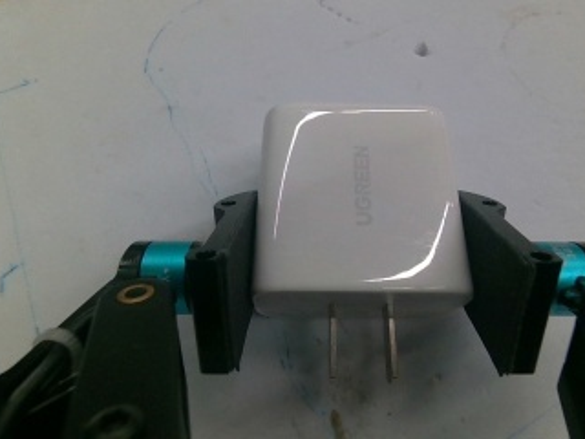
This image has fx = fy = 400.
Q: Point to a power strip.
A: This image doesn't seem to have a power strip in it.
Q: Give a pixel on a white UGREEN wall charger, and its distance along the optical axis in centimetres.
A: (x=357, y=214), 8.5 cm
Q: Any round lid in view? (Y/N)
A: N.
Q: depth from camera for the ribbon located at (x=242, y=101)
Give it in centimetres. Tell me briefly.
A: This photo doesn't show any ribbon.
